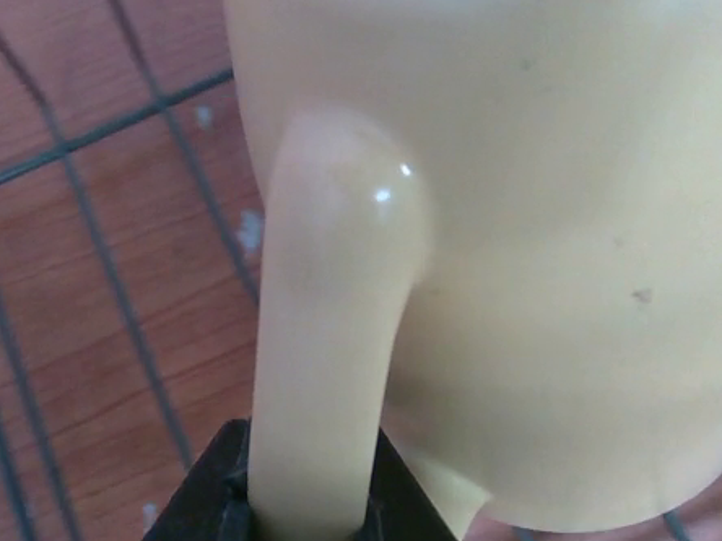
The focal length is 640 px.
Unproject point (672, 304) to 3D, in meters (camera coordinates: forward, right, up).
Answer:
(0.081, 0.037, -0.004)

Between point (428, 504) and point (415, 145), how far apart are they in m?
0.038

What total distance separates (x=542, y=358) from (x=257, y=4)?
5.6cm

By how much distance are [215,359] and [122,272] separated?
1.43 inches

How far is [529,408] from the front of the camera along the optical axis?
95 millimetres

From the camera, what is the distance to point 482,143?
0.064 metres

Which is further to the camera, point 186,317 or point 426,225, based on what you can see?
point 186,317

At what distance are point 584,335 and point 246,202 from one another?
0.384ft

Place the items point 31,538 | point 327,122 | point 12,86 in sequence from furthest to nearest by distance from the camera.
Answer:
1. point 12,86
2. point 31,538
3. point 327,122

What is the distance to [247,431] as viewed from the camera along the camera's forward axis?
87 millimetres

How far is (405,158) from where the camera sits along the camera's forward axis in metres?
0.066

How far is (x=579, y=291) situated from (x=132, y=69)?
0.516 feet

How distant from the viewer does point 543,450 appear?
0.106 meters

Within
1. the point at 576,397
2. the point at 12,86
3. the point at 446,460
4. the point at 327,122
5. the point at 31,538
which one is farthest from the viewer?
the point at 12,86

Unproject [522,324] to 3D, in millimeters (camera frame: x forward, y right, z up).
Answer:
(80, 19, -6)

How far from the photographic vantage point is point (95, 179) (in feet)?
0.583

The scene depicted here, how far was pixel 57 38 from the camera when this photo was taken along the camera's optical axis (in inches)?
7.31

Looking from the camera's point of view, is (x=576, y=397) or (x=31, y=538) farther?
(x=31, y=538)

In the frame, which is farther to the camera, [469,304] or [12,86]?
[12,86]

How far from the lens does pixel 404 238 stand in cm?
6.7

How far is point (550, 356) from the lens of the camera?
8.5 centimetres

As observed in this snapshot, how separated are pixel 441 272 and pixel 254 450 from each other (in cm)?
2.9

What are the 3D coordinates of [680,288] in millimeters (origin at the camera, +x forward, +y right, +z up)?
(79, 37, -2)
